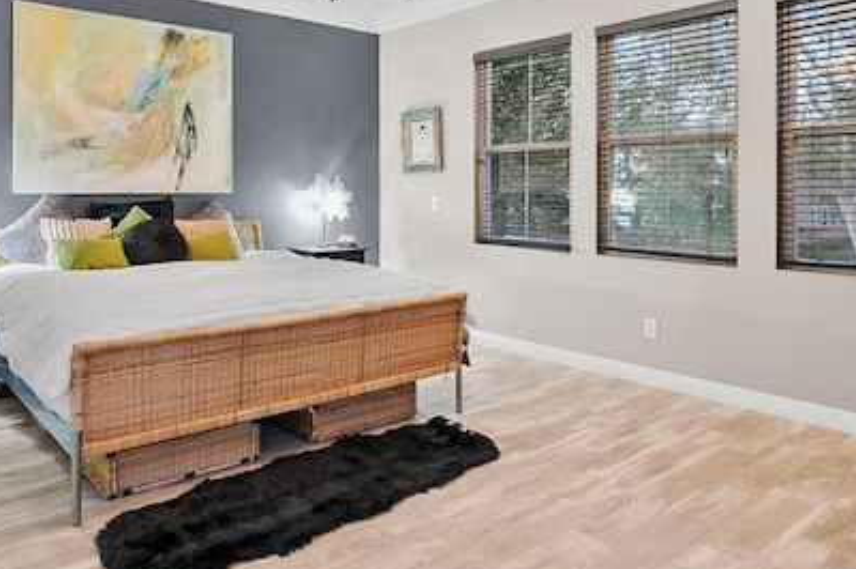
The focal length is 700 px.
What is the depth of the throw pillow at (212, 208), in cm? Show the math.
Edge pixels: (186, 218), (232, 217)
True span ≈ 34.7 cm
Apparent span = √((232 − 186)² + (218 − 217)²) = 46 px
Distance = focal length × true span ÷ apparent span = 700 × 34.7 ÷ 46 = 528.0 cm
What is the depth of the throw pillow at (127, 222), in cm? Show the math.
Edge pixels: (108, 236), (146, 210)
True span ≈ 30.6 cm
Apparent span = √((146 − 108)² + (236 − 210)²) = 46 px
Distance = focal length × true span ÷ apparent span = 700 × 30.6 ÷ 46 = 465.7 cm
